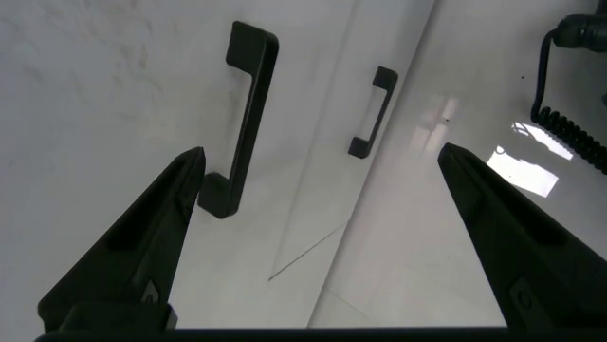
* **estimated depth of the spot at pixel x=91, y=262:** 7.3 cm
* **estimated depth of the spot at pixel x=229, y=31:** 15.5 cm
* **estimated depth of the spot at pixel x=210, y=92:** 16.2 cm
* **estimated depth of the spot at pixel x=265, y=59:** 15.7 cm
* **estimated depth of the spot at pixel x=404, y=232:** 56.8 cm
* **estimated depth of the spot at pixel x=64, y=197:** 12.5 cm
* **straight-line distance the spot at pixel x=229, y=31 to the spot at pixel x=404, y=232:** 50.1 cm
